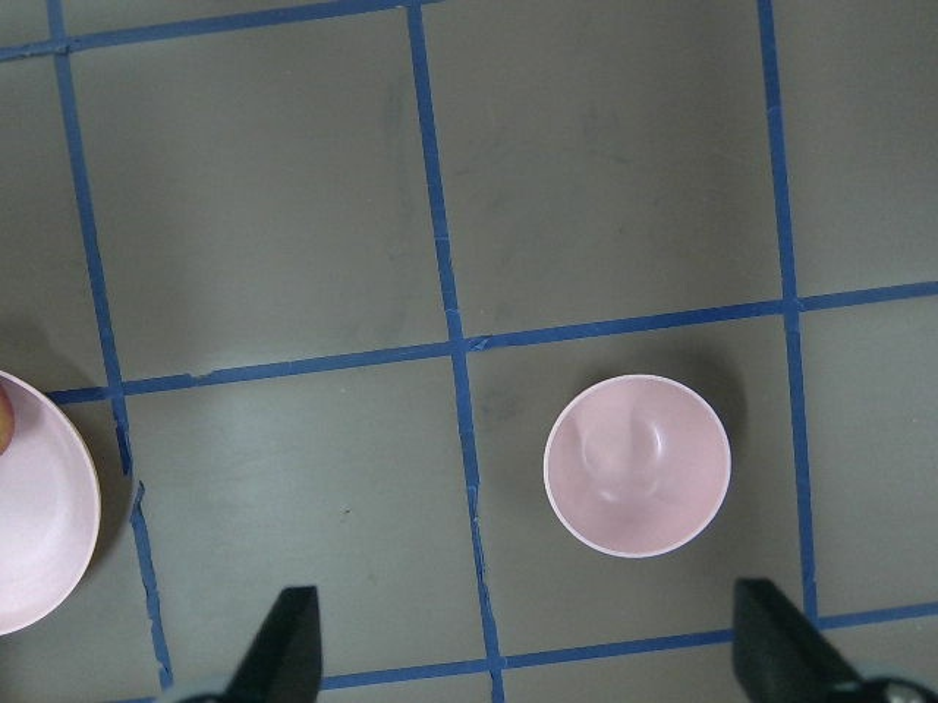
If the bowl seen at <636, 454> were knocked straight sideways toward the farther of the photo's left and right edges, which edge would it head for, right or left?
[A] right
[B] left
B
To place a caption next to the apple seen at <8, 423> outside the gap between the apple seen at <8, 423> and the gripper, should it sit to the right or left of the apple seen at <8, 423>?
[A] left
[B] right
A
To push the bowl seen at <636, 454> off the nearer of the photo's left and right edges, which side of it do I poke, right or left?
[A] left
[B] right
A
